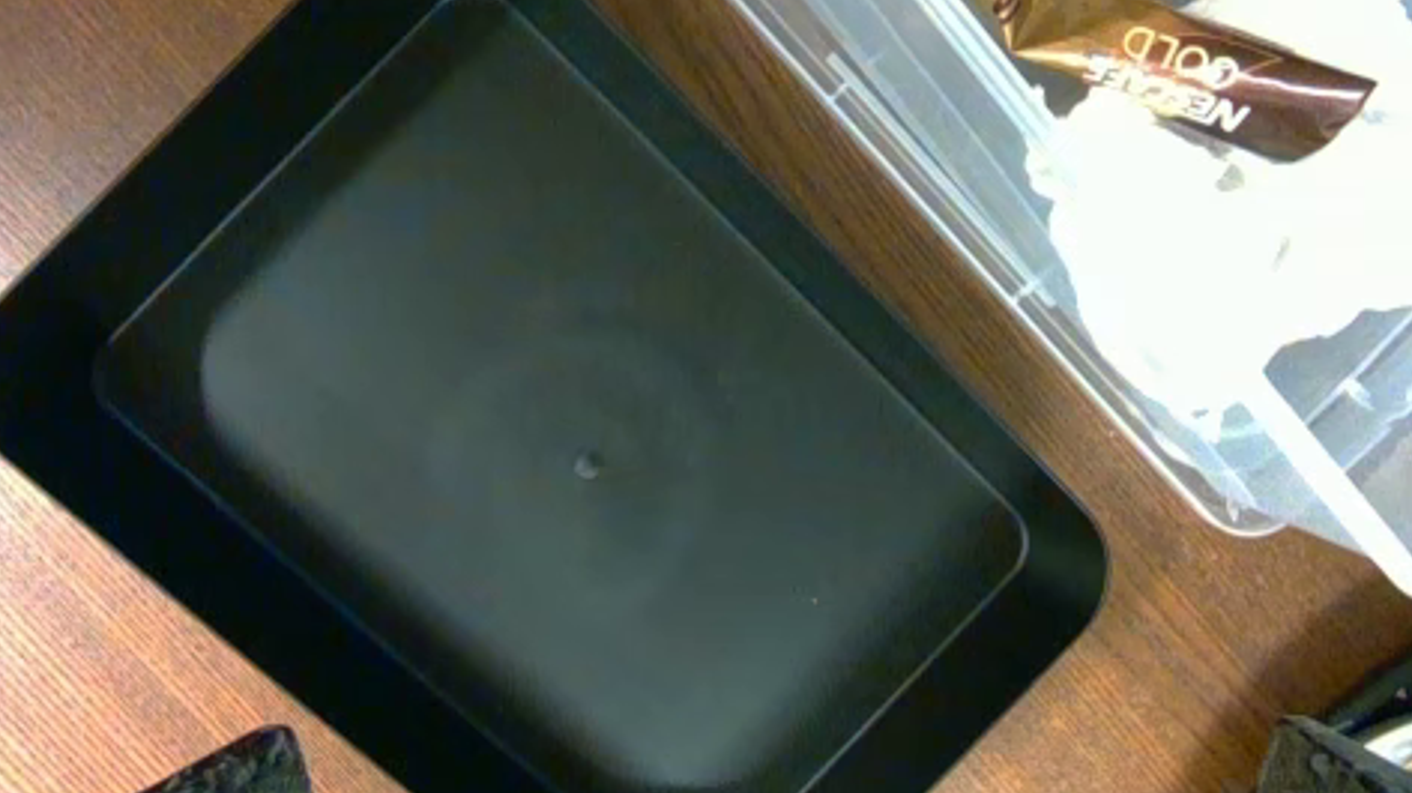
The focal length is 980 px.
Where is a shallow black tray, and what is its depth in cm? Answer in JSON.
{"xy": [441, 369], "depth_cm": 29.1}
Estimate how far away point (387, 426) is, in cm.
29.1
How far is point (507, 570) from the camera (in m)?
0.30
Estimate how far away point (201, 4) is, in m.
0.28
